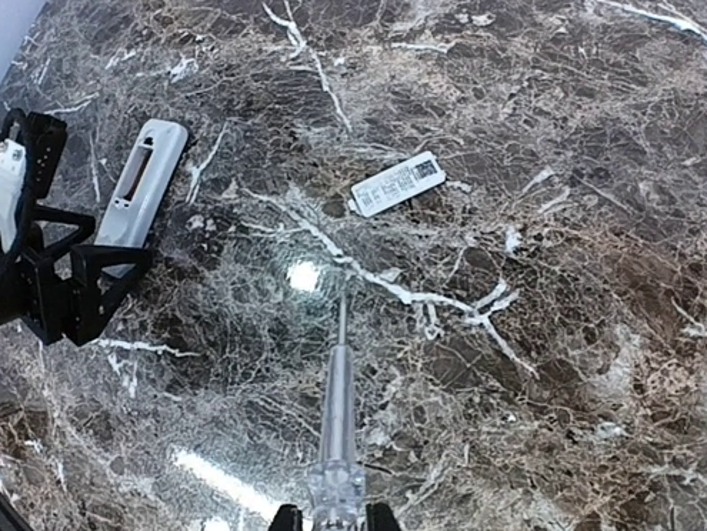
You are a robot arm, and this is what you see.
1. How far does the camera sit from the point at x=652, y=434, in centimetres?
I'd estimate 22.2 cm.
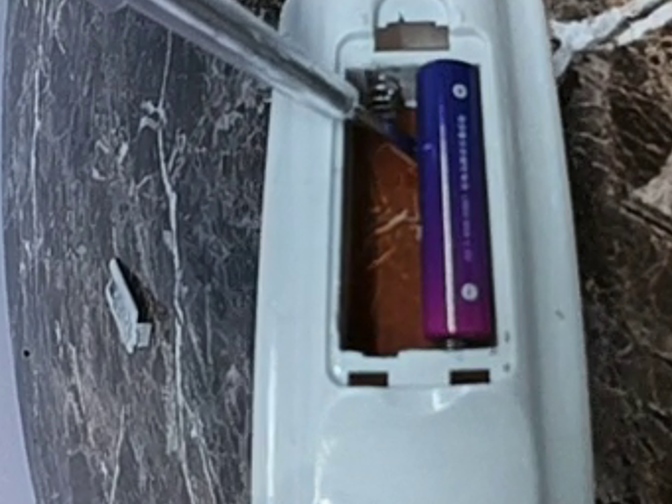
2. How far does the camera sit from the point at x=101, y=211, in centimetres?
I'd estimate 36.2 cm.
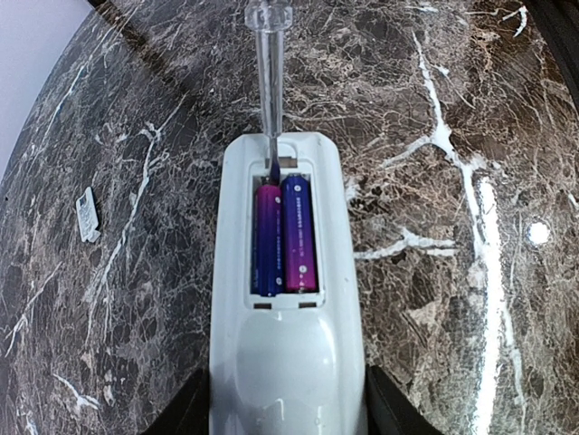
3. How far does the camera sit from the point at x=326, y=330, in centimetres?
I'd estimate 8.7 cm.
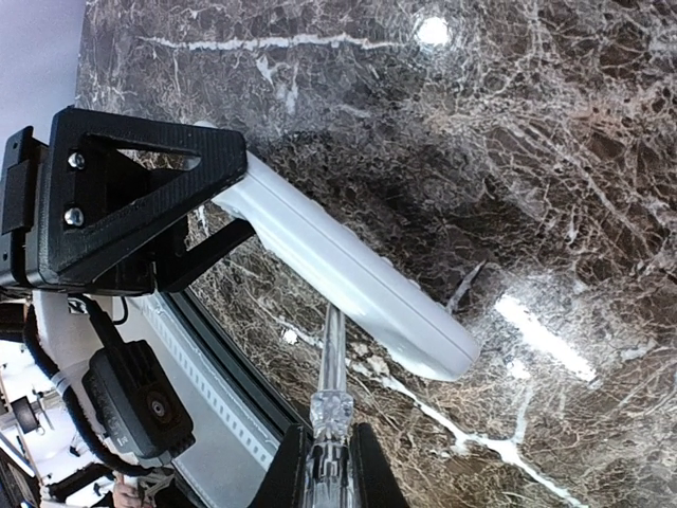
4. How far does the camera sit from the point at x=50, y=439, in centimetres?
I'd estimate 233.1 cm.
